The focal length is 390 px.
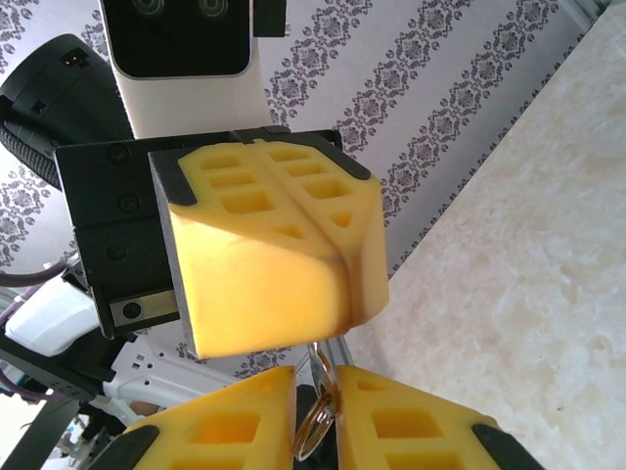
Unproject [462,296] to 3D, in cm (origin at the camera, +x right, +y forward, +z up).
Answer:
(20.4, 52.7, -7.8)

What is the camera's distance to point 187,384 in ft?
1.42

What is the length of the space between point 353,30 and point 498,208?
37.4 cm

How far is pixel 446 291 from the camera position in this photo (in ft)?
1.83

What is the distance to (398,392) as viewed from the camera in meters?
0.08

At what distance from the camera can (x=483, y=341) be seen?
45.5 cm

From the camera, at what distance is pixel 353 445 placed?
62mm

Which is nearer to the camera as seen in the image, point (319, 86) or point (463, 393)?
point (463, 393)

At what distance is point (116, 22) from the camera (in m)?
0.10

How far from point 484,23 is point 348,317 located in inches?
30.22

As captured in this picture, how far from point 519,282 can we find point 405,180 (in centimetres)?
32.9

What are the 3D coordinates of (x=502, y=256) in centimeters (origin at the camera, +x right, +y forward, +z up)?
(24.9, 50.4, -2.2)

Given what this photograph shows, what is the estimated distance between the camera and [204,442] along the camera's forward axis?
0.227 feet

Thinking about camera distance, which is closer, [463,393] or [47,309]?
[47,309]

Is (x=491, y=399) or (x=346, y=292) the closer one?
(x=346, y=292)

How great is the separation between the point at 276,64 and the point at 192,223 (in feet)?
2.10

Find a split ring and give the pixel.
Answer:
(326,407)

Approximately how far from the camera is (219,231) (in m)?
0.07

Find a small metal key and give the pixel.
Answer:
[324, 372]
